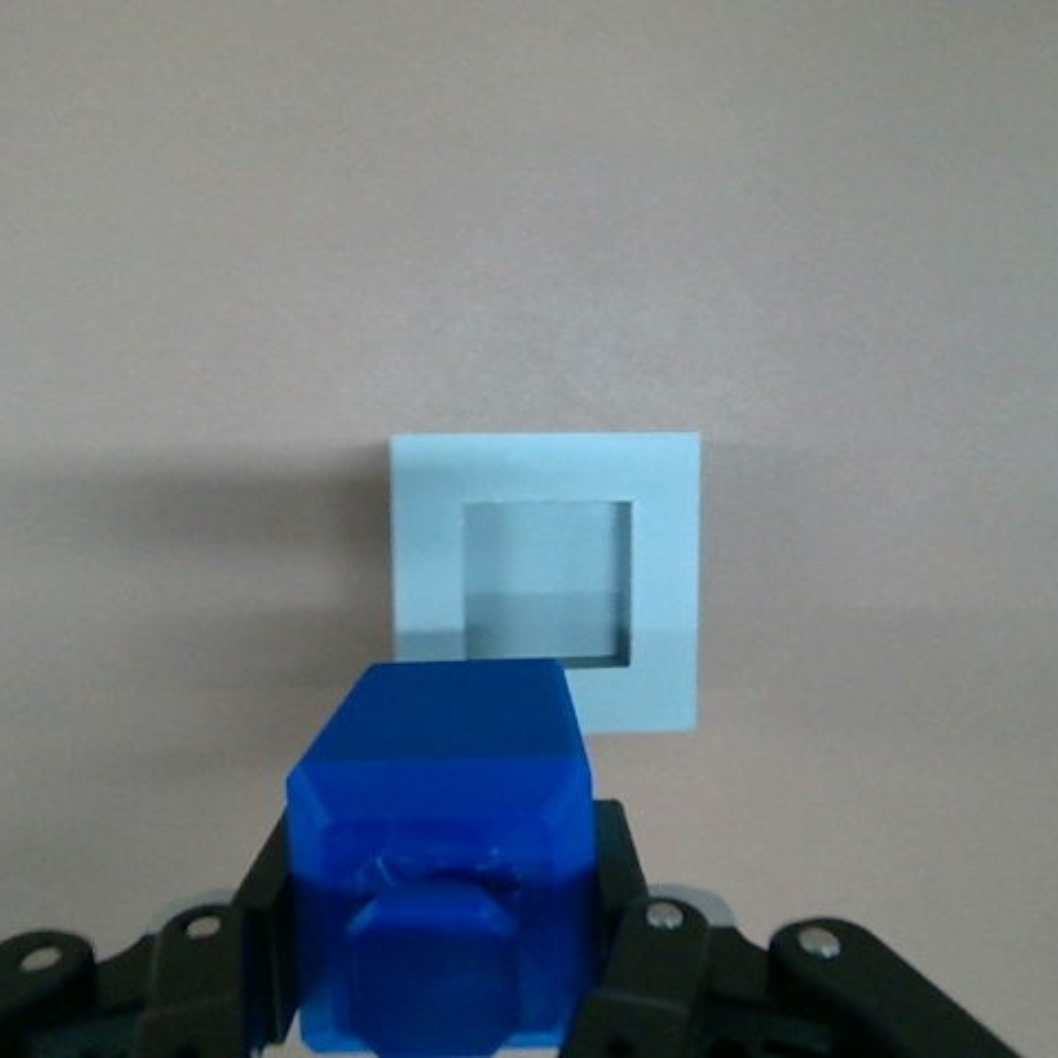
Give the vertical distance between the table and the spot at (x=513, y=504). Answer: approx. 74 millimeters
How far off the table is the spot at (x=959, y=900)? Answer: approx. 0 millimeters
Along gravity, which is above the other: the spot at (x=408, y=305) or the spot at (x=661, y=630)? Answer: the spot at (x=661, y=630)
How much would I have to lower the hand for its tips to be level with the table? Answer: approx. 174 millimeters
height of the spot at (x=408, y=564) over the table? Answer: approx. 80 millimeters
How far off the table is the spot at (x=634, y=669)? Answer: approx. 79 millimeters
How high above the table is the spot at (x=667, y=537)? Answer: approx. 79 millimeters
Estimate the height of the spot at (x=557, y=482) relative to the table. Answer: approx. 80 millimeters
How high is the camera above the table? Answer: approx. 323 millimeters
